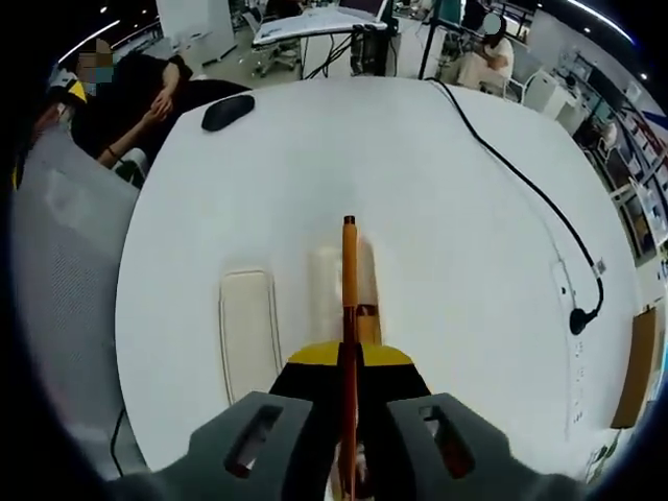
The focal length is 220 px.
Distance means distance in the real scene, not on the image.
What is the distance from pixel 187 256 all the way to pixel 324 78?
399 mm

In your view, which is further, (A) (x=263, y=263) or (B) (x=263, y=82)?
(B) (x=263, y=82)

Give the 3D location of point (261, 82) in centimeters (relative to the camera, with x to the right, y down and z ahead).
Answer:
(-91.9, -175.5, 182.2)

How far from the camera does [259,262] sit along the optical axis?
18.9cm

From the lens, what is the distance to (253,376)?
146 millimetres

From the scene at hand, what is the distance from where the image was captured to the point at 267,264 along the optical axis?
18.9 cm

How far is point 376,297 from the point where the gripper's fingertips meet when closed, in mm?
45

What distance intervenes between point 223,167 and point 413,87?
38.1 cm

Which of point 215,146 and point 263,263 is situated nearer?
point 263,263

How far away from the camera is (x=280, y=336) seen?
162 mm

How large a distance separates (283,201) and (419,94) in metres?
0.336

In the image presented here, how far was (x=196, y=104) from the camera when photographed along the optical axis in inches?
23.17

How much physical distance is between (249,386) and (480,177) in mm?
344

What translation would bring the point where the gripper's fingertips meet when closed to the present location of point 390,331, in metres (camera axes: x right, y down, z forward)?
(0.026, 0.016, 0.039)

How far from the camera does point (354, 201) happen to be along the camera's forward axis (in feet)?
0.718

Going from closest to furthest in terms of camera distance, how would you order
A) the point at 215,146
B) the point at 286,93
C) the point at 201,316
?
the point at 201,316
the point at 215,146
the point at 286,93

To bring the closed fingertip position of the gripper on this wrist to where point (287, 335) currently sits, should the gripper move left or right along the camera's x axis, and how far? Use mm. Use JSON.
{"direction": "left", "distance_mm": 58}

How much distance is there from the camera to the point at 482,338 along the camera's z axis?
0.528 ft

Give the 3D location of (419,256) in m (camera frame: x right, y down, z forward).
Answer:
(0.068, 0.012, 0.195)

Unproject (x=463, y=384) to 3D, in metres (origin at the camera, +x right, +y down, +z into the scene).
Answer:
(0.104, 0.124, 0.144)

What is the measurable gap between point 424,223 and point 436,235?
0.056ft

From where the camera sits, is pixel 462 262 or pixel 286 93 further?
pixel 286 93

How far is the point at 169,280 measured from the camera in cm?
17.7

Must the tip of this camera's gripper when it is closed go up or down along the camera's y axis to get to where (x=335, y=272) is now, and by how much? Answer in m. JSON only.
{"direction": "up", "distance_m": 0.031}

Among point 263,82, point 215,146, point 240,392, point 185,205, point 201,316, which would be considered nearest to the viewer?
point 240,392

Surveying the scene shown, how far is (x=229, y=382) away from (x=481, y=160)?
39.9 cm

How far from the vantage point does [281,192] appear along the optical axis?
22.3cm
